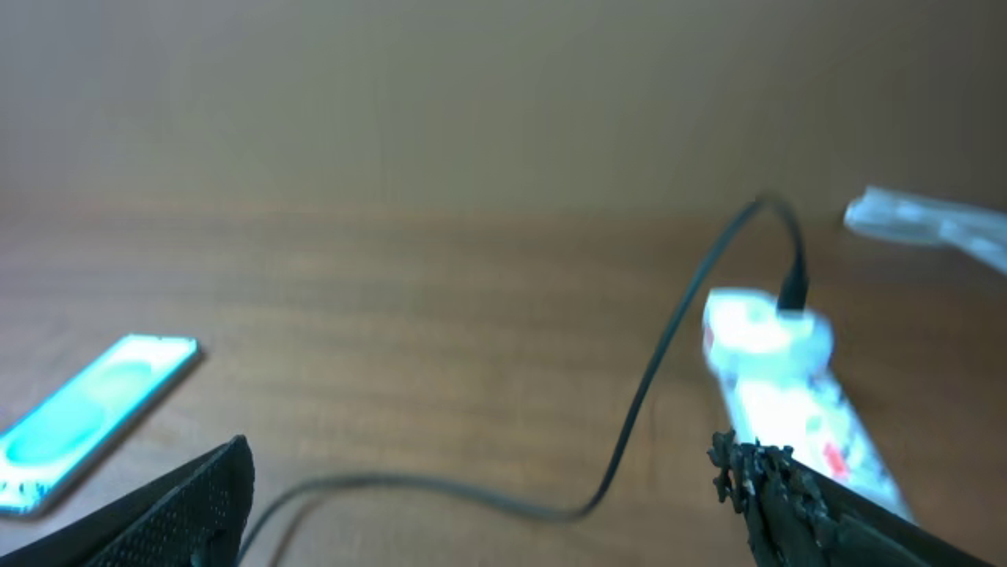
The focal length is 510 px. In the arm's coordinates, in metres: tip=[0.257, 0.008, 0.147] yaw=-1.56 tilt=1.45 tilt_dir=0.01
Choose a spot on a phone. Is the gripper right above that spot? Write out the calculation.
Phone: at (54, 441)
Where the gripper would land: below the image
Offset right in the image ≈ -0.268 m
Offset up in the image ≈ 0.145 m
Image right, in the arm's axes = (cos(yaw), sin(yaw)) = (cos(-1.56), sin(-1.56)) = (0.011, -1.000)
Image up, in the arm's axes = (-sin(yaw), cos(yaw)) = (1.000, 0.011)
Move = offset right * image right + offset up * image up = -0.268 * (0.011, -1.000) + 0.145 * (1.000, 0.011) = (0.142, 0.270) m
New position = tip + move = (0.257, 0.008) + (0.142, 0.270) = (0.399, 0.278) m
Length of the move = sqrt(0.142^2 + 0.270^2) = 0.305 m
Lined up (within 0.02 m)? 0.305 >= 0.02, so no
